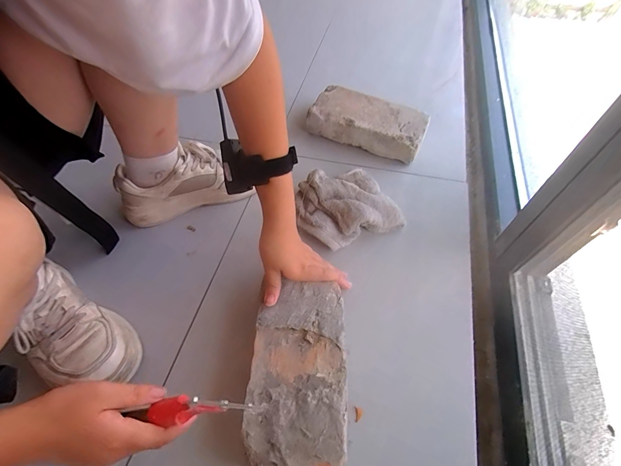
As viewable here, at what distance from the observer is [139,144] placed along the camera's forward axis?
1.428ft

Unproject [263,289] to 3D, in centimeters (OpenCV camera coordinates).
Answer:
(-6.4, 7.7, 43.0)

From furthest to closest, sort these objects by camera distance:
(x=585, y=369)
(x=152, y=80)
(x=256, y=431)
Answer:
(x=585, y=369) > (x=256, y=431) > (x=152, y=80)

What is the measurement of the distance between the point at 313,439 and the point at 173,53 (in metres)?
0.397

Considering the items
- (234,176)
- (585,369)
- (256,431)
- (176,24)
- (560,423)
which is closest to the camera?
(176,24)

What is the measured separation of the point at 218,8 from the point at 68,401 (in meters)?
0.357

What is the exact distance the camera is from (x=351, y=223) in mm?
524

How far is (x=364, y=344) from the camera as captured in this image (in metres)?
0.532

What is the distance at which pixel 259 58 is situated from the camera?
0.329m

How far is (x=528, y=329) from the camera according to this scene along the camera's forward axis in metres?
0.536

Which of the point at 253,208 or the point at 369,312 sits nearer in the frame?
the point at 369,312

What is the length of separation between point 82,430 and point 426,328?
0.439m

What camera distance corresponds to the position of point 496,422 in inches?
20.66

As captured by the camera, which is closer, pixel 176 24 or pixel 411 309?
pixel 176 24

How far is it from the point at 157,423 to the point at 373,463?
312mm

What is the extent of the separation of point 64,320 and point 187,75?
1.133ft

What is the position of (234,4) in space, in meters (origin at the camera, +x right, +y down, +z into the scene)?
(-0.068, -0.202, 0.279)

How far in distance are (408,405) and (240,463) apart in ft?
0.818

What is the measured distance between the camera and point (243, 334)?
560 millimetres

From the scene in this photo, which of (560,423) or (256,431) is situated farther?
(560,423)

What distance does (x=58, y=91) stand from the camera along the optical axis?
33.6 cm

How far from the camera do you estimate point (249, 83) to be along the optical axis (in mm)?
339

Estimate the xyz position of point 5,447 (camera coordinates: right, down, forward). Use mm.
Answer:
(-246, 173, 254)
